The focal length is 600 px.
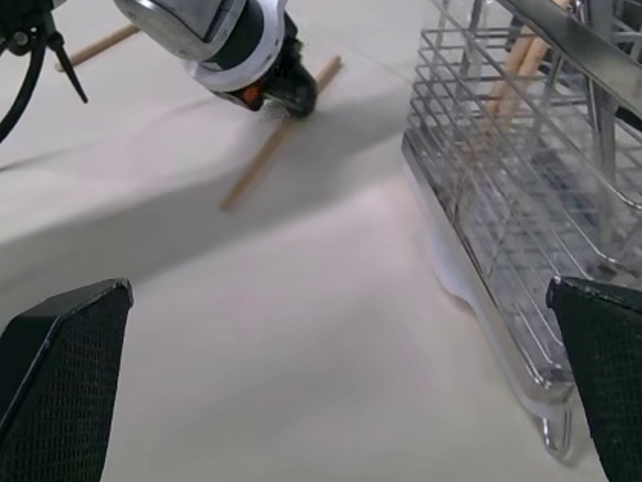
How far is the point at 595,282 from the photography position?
0.10 metres

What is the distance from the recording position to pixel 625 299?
8.9 centimetres

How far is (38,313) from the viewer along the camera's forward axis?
2.90 inches

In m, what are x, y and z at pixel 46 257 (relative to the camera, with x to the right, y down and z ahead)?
(-0.147, 0.008, 0.308)

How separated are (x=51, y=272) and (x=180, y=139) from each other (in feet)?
0.49

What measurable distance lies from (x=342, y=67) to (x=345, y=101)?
0.199ft

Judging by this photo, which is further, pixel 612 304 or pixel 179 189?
pixel 179 189

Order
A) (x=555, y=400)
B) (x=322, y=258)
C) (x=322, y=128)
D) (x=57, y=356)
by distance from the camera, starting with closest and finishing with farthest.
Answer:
1. (x=57, y=356)
2. (x=555, y=400)
3. (x=322, y=258)
4. (x=322, y=128)

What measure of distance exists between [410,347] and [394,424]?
0.05 meters

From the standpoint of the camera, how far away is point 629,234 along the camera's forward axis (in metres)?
0.20

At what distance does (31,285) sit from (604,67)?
0.26 m

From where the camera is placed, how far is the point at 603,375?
3.57 inches

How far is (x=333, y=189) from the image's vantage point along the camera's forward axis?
0.38 meters

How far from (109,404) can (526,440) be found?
20.6cm

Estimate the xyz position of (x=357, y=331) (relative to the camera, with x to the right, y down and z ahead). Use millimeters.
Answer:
(17, 43, 287)

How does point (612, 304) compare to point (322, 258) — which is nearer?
point (612, 304)

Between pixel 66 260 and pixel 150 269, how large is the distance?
0.152 ft

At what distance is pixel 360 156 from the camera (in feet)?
1.36

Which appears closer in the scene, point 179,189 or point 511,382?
point 511,382

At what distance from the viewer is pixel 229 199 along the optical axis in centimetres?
36.0

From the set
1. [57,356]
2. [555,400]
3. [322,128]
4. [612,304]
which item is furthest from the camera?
[322,128]

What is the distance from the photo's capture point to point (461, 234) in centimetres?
32.5

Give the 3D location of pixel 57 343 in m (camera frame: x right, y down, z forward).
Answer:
(-0.031, 0.012, 0.068)
